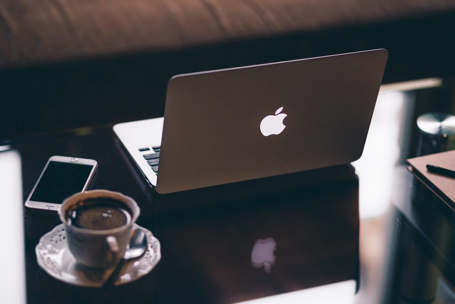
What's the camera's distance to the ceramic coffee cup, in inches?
35.6 in
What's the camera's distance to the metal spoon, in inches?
37.3 in
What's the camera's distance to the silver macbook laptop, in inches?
40.2 in
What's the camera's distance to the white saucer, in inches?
36.1 in
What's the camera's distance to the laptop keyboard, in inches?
44.1 in
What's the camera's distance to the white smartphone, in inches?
41.5 in
